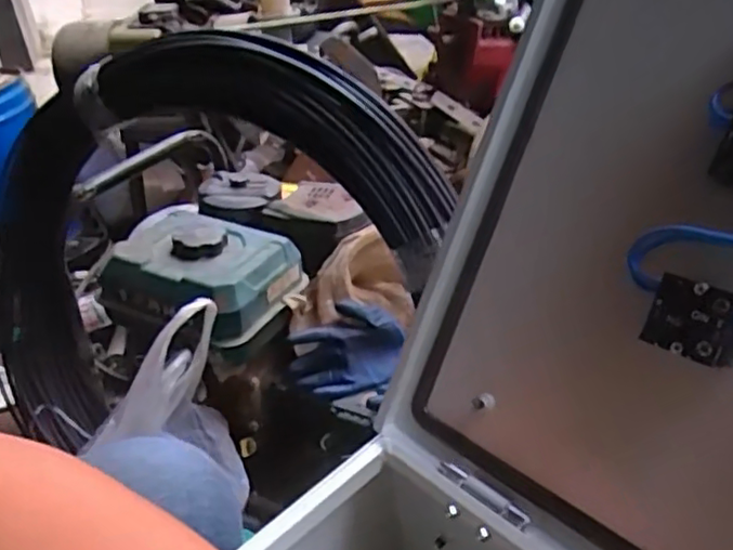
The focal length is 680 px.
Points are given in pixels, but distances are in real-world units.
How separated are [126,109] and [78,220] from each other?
745 millimetres

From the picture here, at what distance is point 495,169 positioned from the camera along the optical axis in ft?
1.248

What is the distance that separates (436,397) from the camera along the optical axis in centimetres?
39.1

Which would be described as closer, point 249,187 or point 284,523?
point 284,523

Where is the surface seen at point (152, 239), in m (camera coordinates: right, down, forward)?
(-0.299, -0.049, 0.938)

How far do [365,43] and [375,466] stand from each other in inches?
61.73

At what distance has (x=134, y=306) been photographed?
0.887 m

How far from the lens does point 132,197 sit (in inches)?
57.23

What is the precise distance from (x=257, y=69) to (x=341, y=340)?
407 millimetres

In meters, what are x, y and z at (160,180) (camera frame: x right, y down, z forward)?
(-0.444, -0.204, 1.451)

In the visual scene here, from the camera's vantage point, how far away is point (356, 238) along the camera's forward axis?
0.960 m

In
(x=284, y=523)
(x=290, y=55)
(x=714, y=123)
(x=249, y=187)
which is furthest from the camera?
(x=249, y=187)

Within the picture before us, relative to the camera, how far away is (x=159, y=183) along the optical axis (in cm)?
144.0

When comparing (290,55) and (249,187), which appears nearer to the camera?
(290,55)

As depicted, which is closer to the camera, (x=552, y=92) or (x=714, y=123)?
(x=714, y=123)

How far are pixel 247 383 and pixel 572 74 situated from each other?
2.180 feet

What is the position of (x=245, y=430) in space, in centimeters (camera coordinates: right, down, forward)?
(-16.9, 21.6, 94.1)

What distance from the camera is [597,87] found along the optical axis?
1.232 feet

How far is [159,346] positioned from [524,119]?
488 mm

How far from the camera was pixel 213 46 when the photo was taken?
643 millimetres

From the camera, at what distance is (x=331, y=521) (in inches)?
17.55

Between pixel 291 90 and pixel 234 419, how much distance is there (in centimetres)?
50.1

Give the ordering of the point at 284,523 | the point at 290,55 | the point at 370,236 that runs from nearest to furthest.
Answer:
the point at 284,523 → the point at 290,55 → the point at 370,236
